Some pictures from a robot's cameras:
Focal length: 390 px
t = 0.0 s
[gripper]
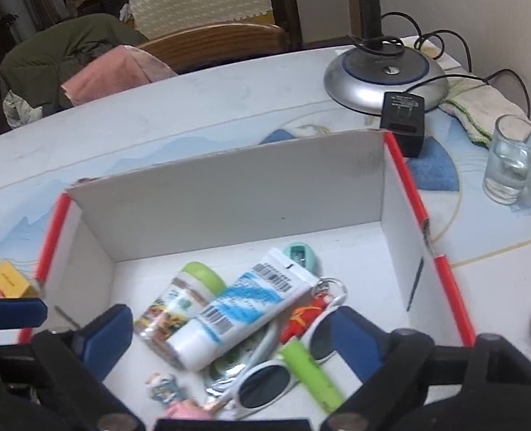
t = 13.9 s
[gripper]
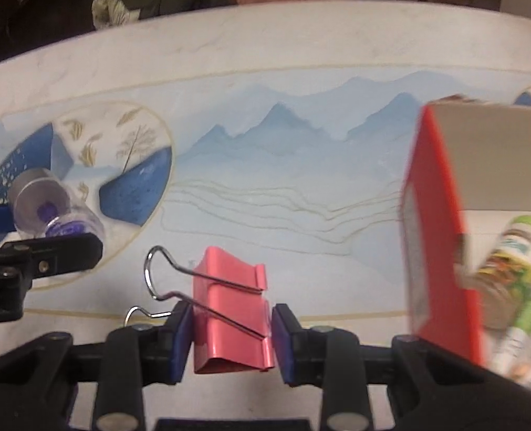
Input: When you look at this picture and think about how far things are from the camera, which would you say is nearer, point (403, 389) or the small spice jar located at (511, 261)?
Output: point (403, 389)
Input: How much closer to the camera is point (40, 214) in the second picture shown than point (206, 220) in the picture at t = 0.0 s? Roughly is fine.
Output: 17 centimeters
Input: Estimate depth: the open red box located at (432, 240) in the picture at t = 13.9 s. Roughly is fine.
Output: 21 centimeters
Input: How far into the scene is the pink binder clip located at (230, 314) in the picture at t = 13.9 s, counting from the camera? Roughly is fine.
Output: 13 centimeters
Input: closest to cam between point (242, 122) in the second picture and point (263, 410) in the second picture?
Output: point (263, 410) in the second picture
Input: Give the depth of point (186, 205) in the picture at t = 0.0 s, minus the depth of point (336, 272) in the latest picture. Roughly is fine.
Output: 5 centimeters
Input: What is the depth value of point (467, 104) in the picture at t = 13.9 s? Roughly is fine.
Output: 22 centimeters
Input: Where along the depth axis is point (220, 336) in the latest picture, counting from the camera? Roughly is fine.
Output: 13 centimeters
